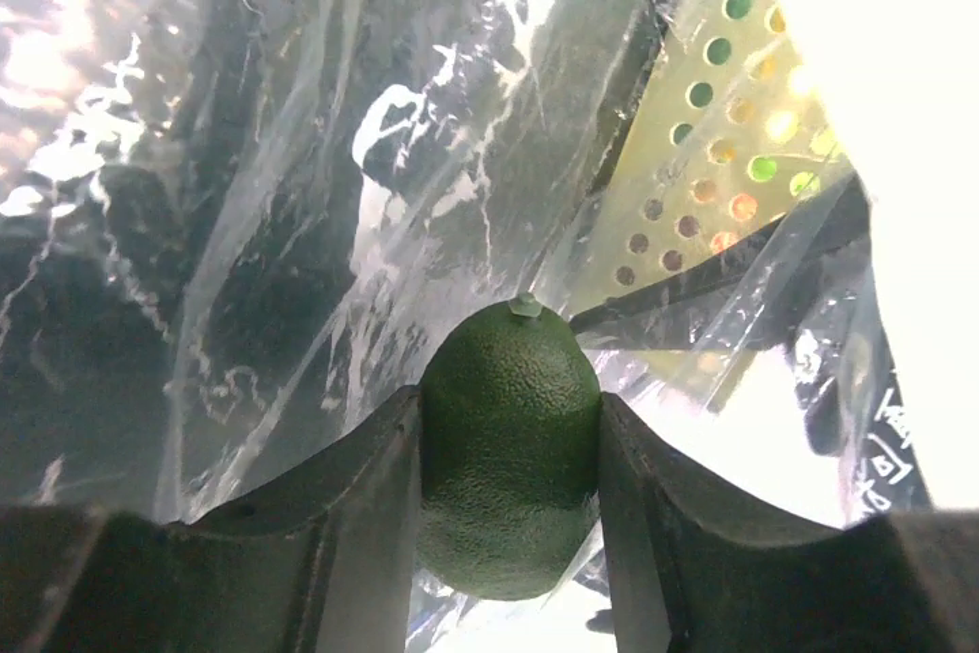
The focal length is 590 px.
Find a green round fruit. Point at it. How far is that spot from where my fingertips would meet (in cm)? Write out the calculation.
Where the fingertips would meet: pixel (510, 402), depth ≈ 14.9 cm
Green round fruit: pixel (511, 397), depth ≈ 12.7 cm
Forward = object depth - fingertip depth = 12.7 - 14.9 = -2.2 cm
Right of the fingertips ≈ 0.1 cm
Down from the fingertips ≈ -0.4 cm
Straight-line distance = √(forward² + right² + down²) = √((-2.2)² + 0.1² + (-0.4)²) = 2.2 cm
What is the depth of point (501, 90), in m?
0.16
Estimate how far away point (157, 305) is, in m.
0.11
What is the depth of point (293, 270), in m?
0.13
